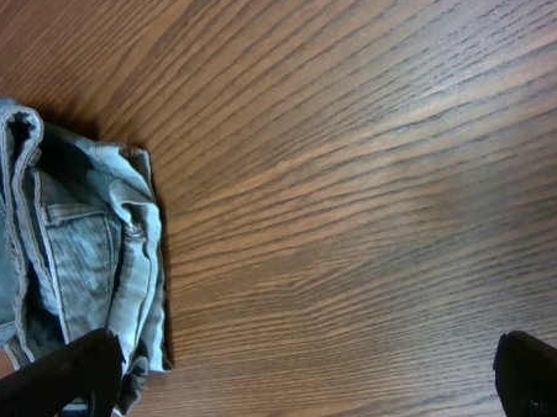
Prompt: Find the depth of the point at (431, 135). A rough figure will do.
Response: 200mm

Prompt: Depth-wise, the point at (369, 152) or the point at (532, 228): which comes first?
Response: the point at (532, 228)

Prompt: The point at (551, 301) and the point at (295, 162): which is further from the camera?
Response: the point at (295, 162)

